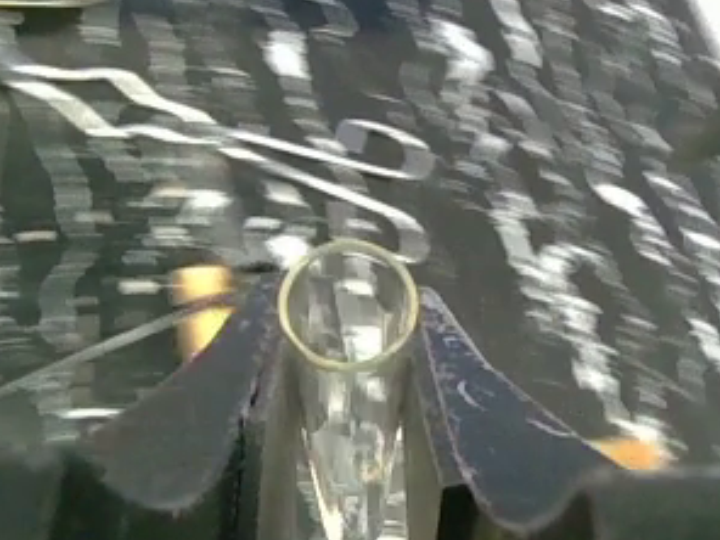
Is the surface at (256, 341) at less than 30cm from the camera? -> Yes.
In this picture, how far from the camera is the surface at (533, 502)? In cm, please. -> 7.1cm.
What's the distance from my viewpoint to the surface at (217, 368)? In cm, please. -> 10.6cm.
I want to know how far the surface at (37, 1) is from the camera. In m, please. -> 0.414m.
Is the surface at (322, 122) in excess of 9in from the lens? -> Yes.
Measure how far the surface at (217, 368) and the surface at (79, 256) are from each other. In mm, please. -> 321mm.
